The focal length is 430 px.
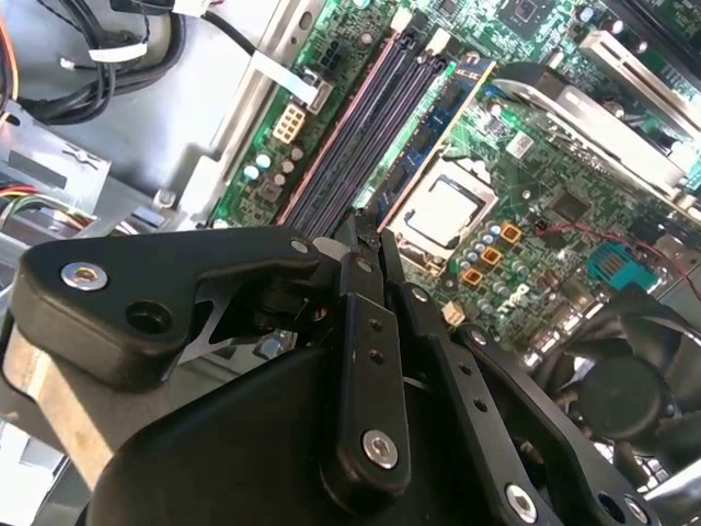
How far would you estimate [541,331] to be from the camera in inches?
12.34

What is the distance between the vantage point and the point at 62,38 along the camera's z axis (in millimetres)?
233

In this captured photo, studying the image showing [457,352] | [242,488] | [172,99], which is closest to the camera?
[242,488]

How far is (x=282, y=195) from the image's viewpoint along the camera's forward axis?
0.849 ft

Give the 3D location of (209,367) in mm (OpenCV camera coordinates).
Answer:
(-107, 81, 331)

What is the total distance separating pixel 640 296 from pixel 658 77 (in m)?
0.118

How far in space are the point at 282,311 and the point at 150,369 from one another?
0.150 feet

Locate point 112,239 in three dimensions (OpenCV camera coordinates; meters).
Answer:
(-0.044, -0.004, 0.079)

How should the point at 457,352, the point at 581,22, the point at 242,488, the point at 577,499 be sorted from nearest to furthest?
the point at 242,488 → the point at 577,499 → the point at 457,352 → the point at 581,22

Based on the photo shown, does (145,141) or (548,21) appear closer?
(548,21)

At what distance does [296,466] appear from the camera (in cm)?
6.2

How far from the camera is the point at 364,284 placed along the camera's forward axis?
115 millimetres

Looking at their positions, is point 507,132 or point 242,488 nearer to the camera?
point 242,488

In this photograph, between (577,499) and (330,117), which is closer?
(577,499)

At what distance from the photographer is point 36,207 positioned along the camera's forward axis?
0.861 feet

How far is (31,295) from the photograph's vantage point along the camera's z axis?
0.063m

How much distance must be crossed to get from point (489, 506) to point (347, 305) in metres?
0.049

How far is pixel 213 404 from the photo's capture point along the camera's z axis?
0.214ft

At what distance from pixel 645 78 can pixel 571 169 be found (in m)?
0.057

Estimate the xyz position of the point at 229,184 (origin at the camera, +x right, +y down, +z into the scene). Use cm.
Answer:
(-7.2, -4.6, 25.9)

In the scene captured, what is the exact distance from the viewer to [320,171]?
0.804 ft

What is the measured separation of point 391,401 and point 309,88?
18.1 cm
